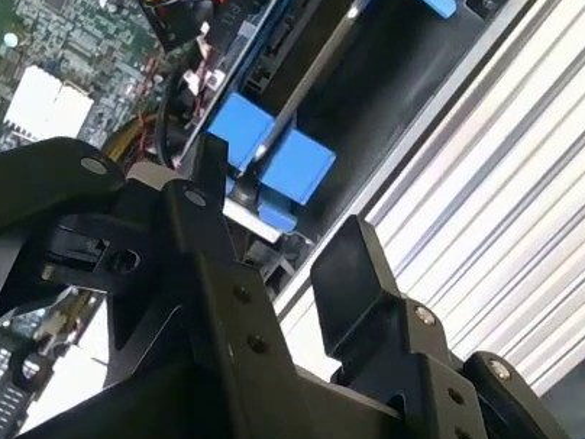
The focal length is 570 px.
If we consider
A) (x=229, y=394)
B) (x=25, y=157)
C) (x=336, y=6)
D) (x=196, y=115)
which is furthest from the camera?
(x=196, y=115)

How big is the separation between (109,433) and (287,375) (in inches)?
0.96

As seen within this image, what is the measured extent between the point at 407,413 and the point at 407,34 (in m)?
0.249

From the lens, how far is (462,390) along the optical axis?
0.316 ft

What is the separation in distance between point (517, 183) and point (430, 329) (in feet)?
1.069

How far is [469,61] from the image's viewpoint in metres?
0.208

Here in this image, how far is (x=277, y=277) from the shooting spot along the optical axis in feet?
0.905

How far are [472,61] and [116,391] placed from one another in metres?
0.179

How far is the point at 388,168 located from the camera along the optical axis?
0.742 feet

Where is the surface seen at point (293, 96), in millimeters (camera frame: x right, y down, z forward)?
(0, -49, 229)

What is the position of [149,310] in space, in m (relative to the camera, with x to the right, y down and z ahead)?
(-0.025, 0.016, 0.098)

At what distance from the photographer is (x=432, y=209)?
0.421 meters

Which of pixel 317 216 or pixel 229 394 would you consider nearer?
pixel 229 394

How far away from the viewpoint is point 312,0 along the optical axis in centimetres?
21.3

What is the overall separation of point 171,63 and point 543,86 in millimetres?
240

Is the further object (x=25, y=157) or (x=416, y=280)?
(x=416, y=280)

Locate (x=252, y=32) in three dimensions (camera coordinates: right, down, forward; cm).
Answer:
(-1.6, -7.3, 22.5)

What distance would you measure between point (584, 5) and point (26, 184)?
37.1 centimetres

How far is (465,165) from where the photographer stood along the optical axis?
40.6cm

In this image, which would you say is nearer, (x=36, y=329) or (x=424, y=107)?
(x=424, y=107)

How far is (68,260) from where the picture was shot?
0.324 ft

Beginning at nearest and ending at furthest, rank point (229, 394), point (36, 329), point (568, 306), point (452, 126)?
point (229, 394) → point (452, 126) → point (36, 329) → point (568, 306)

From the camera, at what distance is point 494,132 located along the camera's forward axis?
0.395m
